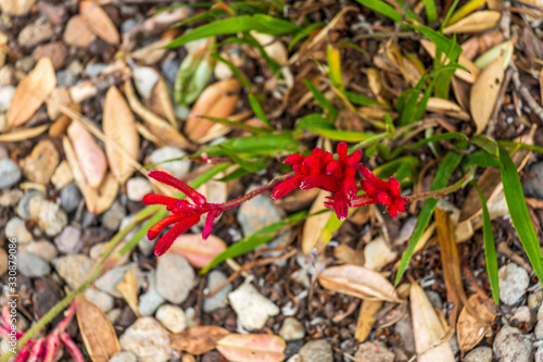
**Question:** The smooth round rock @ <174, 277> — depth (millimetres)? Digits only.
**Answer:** 504

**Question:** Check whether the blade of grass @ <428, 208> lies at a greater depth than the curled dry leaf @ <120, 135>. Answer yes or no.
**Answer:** No

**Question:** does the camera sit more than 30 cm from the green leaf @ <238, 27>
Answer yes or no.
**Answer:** Yes

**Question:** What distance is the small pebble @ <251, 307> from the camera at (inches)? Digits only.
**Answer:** 19.4

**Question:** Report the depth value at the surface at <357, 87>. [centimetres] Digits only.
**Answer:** 50.5

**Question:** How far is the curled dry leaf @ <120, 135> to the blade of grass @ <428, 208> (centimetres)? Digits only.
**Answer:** 22.7

